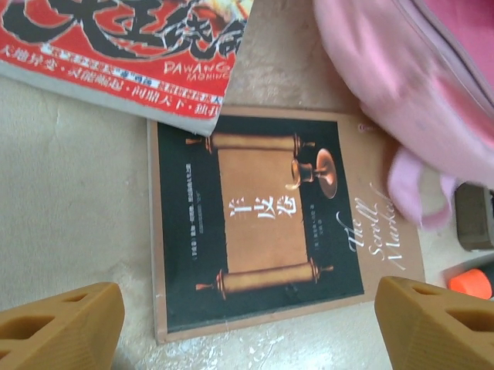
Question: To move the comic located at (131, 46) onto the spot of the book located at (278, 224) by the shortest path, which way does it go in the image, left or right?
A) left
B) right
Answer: B

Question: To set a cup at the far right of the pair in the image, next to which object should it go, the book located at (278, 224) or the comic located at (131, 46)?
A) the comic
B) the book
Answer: B

